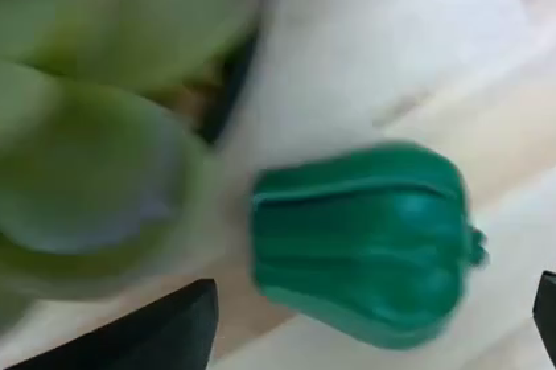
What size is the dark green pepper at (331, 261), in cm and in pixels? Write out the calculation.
Physical size ≈ 5.5 cm
Endpoints: (254, 280), (473, 228)
Apparent size = sqrt((473 - 254)^2 + (280 - 228)^2) = 225 px
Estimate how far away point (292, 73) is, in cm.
11.9
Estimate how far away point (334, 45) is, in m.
0.122
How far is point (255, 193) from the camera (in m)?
0.111
